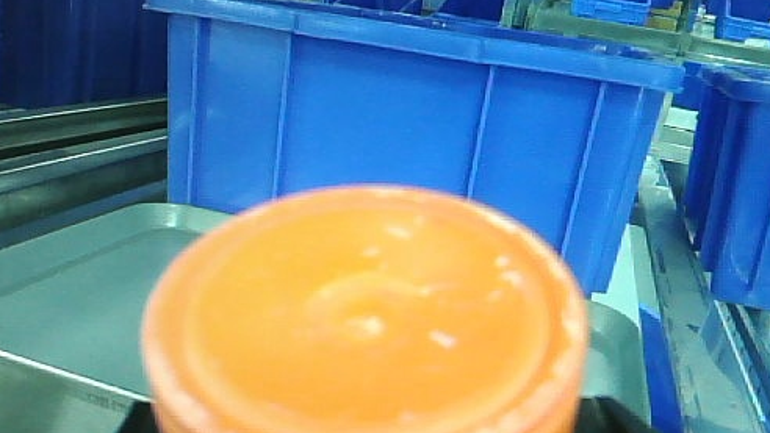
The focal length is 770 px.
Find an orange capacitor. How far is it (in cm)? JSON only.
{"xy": [367, 361], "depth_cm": 7.7}
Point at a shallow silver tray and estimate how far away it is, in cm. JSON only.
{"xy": [36, 283], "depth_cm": 43.8}
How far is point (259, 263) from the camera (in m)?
0.088
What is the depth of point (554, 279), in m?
0.087
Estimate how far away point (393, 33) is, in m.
0.479
